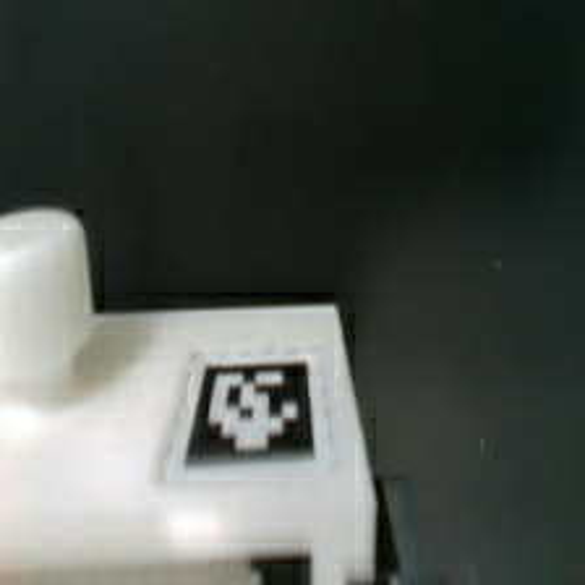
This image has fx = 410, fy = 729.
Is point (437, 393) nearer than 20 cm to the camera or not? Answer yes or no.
Yes.
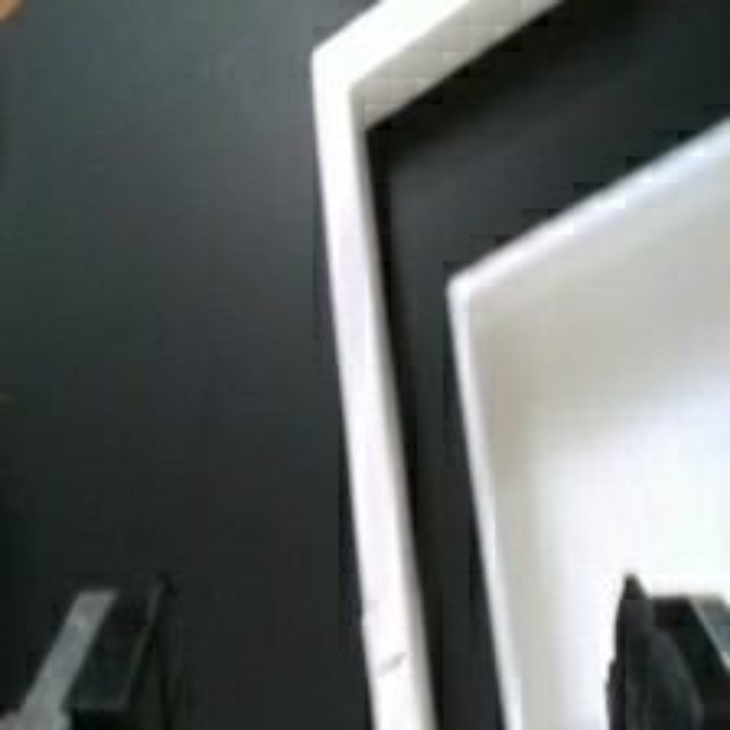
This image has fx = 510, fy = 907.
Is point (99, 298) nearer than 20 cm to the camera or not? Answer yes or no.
No.
